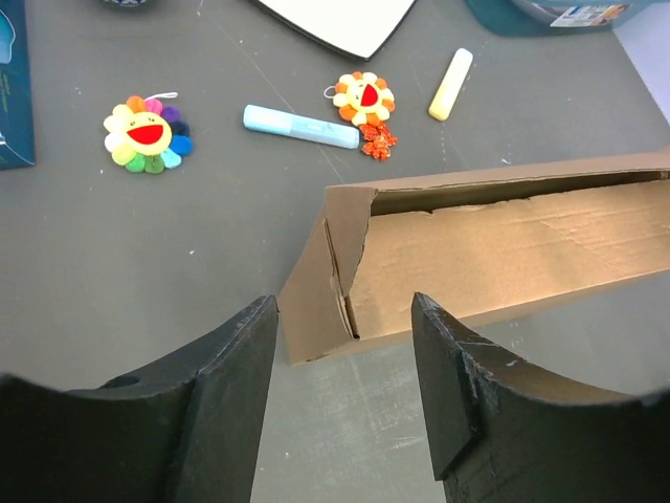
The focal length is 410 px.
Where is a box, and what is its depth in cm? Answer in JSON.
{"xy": [510, 241], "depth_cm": 22.5}
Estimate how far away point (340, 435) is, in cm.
34.0
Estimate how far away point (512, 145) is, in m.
0.501
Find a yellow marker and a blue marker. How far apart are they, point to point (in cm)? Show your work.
Yellow marker: pixel (441, 107), depth ≈ 47.1 cm
Blue marker: pixel (262, 119), depth ≈ 39.7 cm
Gap across the image ≈ 19.7 cm
Depth gap = 47.1 − 39.7 = 7.4 cm
Total distance = √(gap across the image² + depth gap²) = √(19.7² + 7.4²) = 21.0 cm
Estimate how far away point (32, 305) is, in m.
0.310
